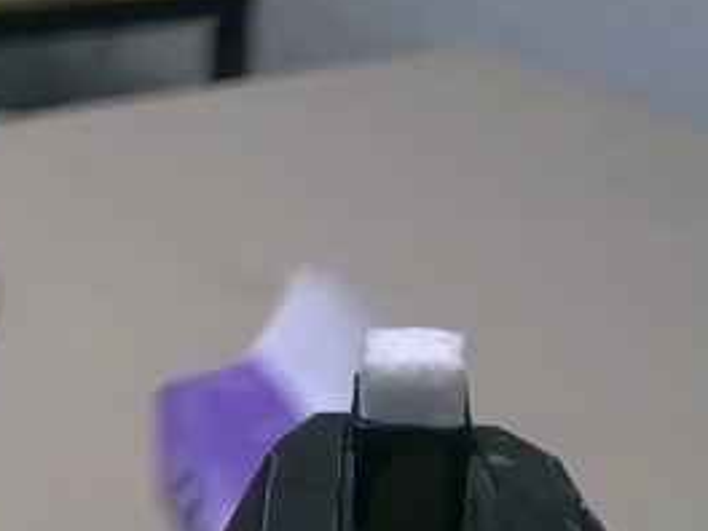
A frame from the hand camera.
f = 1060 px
Operator: Work out how far the point at [323, 315] is from the camera's viewpoint. I need it in m. Digits only.
Robot: 0.430
Operator: What's the range from the camera to the point at [379, 17] (m)? Digits only.
Robot: 1.856
Operator: Which sits further from the lens, the point at [535, 135] or the point at [52, 427]?
Robot: point at [535, 135]
Operator: What's the range from the camera to the point at [655, 312] (m)? Digits only.
Robot: 0.705
Operator: The point at [89, 245] vs the point at [352, 323]: how much deeper into the scene is the first (m)? Digits only.
Robot: 0.289
